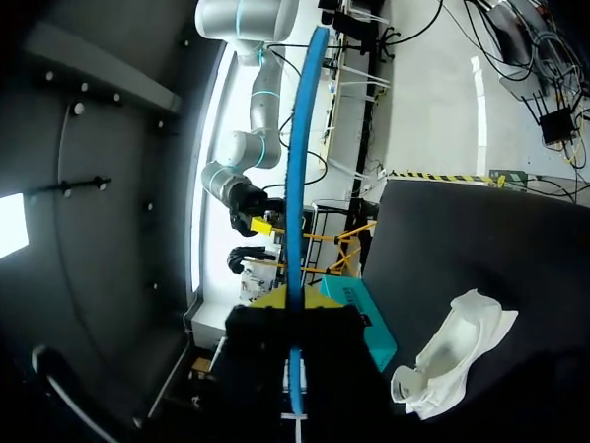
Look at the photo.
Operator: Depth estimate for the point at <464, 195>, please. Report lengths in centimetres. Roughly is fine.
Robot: 31 cm.
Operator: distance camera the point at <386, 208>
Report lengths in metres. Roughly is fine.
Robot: 0.68 m.
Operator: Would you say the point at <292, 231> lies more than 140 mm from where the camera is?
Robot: No.
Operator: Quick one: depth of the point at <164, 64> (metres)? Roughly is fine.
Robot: 1.95 m.
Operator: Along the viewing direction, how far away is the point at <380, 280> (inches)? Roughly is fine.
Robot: 25 in.
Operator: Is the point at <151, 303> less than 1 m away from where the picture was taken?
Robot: No.
